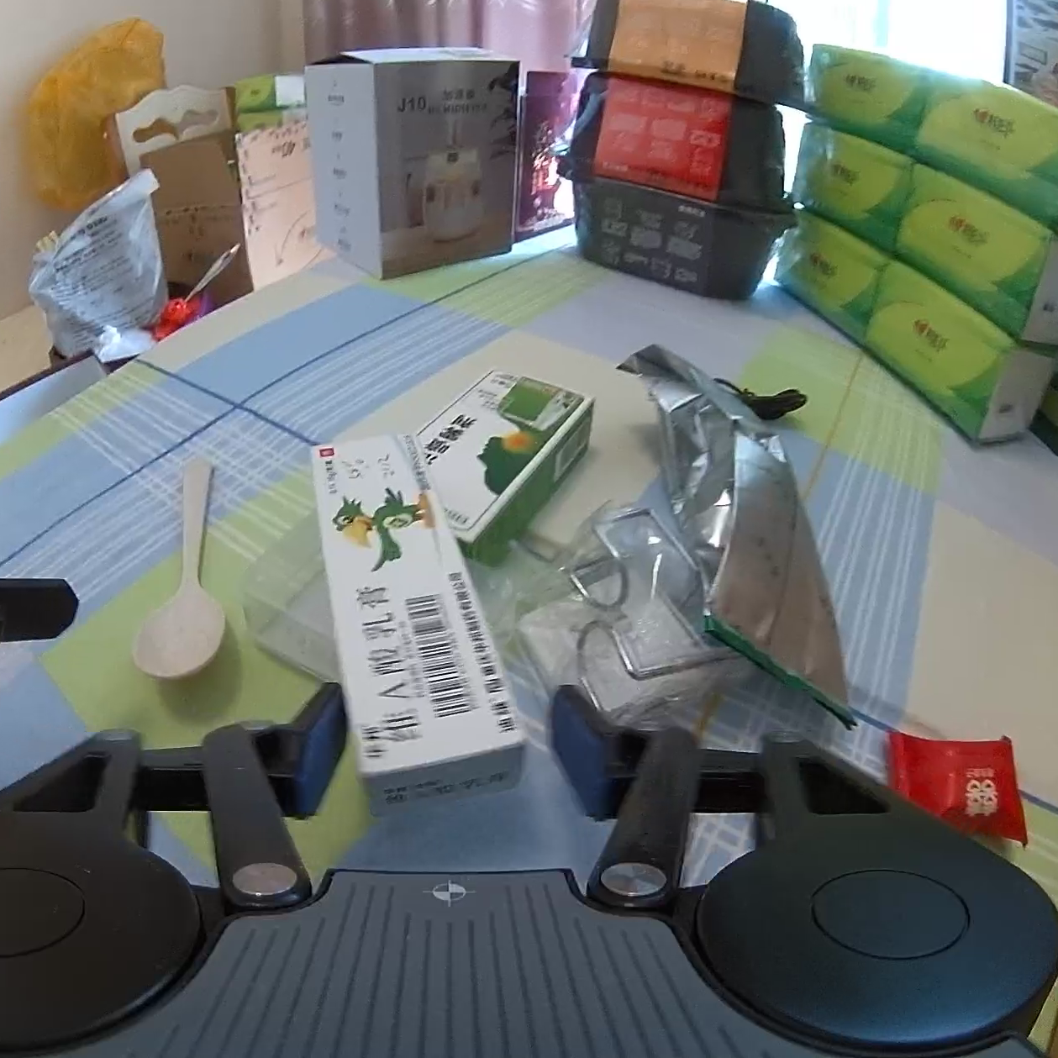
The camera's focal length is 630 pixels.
distance the red packet located at (955, 781) to the long white medicine box located at (415, 603) = 196 millimeters.
the crumpled silver foil bag located at (744, 513)–the green box located at (518, 461) distance = 96 millimeters.
estimated depth of the long white medicine box located at (415, 603) = 164 millimeters.
